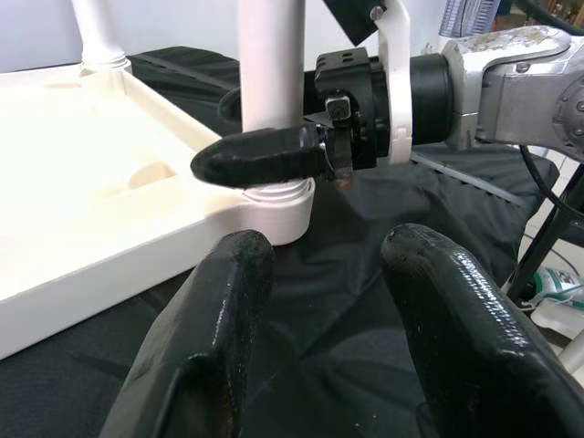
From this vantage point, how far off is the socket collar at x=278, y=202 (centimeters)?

20.3 cm

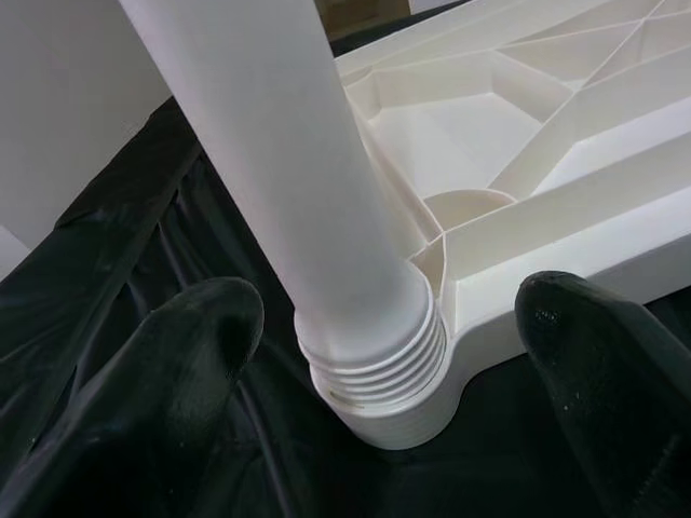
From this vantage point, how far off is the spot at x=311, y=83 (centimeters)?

8.5 cm

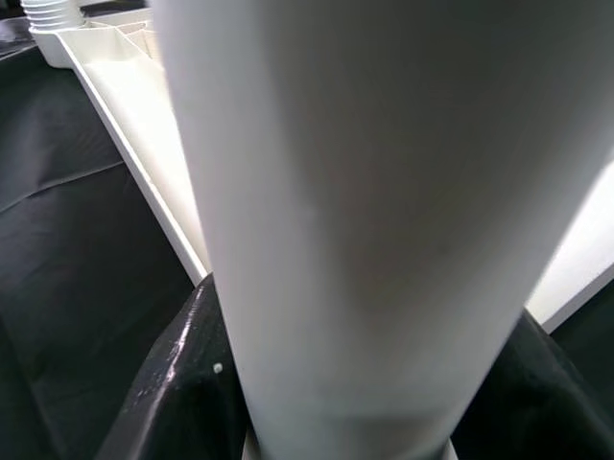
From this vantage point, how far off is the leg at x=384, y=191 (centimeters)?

4.6 cm

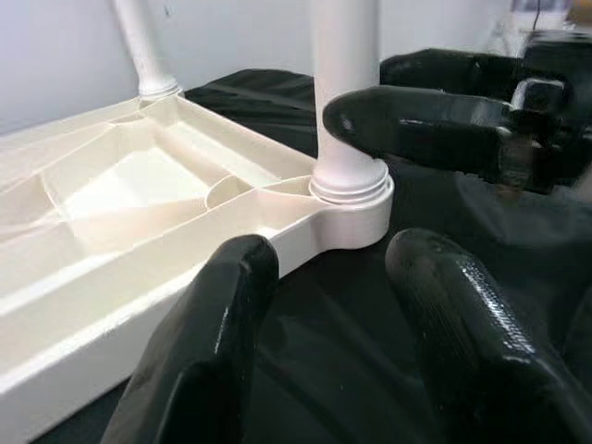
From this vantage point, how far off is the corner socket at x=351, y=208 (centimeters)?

21.9 cm

